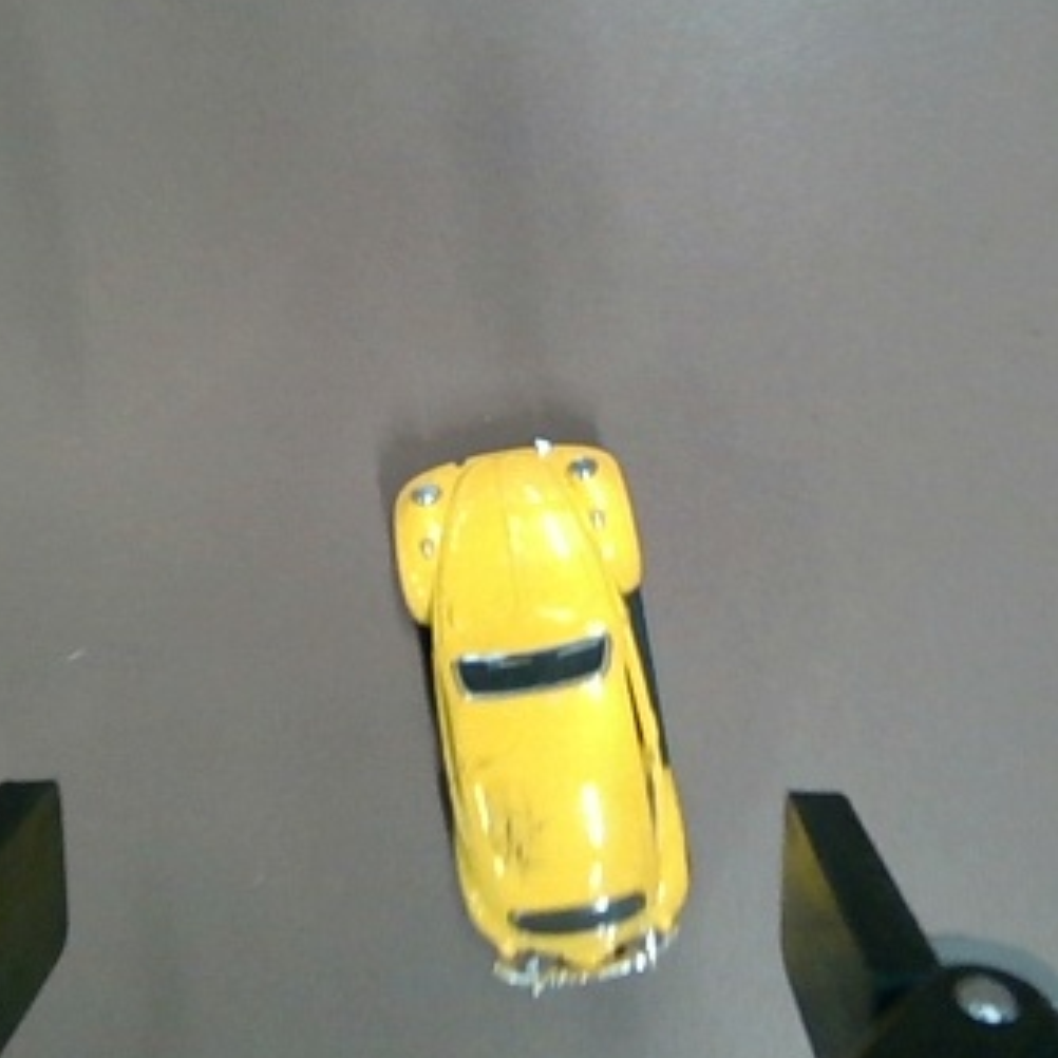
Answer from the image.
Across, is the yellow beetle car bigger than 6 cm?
No.
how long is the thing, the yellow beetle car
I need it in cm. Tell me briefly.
I'd guess 10 cm.
